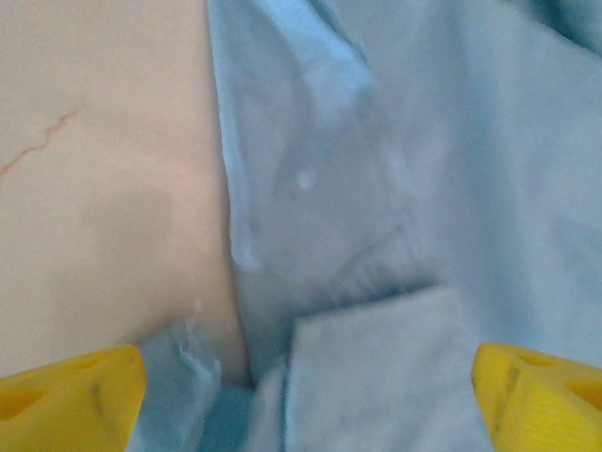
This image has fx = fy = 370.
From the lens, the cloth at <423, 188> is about 0.211 metres away.
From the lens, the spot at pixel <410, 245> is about 0.208 metres away.
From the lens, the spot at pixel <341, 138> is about 0.188 metres away.
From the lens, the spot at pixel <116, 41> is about 0.145 metres away.
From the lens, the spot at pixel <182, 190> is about 0.157 metres away.
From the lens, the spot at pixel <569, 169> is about 0.266 metres away.
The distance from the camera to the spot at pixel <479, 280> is 0.230 metres.
